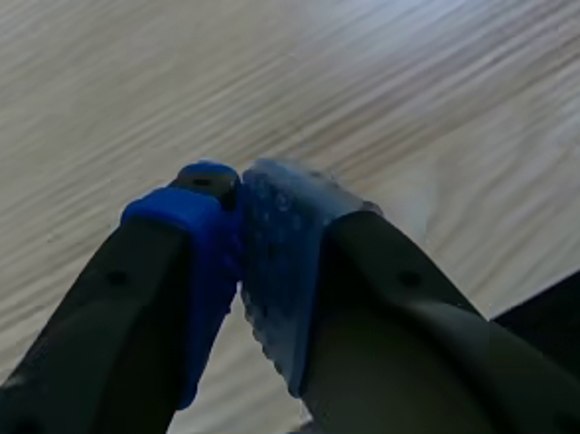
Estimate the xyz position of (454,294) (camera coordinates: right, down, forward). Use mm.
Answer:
(17, 8, 87)

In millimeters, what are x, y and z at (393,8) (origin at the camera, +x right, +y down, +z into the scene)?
(23, -47, 176)

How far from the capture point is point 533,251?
0.543 ft

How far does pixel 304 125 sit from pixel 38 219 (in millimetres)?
64

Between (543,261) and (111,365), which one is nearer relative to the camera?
(111,365)

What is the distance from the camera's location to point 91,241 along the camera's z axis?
6.73 inches

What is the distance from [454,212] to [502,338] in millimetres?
92

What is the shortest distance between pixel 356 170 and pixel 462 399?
0.101 m

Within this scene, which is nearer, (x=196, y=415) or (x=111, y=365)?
(x=111, y=365)

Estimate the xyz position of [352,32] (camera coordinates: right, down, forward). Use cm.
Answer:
(1.4, -4.2, 17.5)

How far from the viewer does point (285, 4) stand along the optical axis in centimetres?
17.7

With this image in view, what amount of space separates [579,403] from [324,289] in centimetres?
3.4

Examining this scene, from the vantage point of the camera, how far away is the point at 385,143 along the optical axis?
17.1cm

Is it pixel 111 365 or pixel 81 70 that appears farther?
pixel 81 70

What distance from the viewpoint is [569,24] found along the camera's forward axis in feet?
0.568

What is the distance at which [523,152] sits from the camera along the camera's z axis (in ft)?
0.555

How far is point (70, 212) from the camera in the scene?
0.565 ft

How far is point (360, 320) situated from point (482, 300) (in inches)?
3.20

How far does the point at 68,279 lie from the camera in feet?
0.556

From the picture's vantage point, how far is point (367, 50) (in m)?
0.174
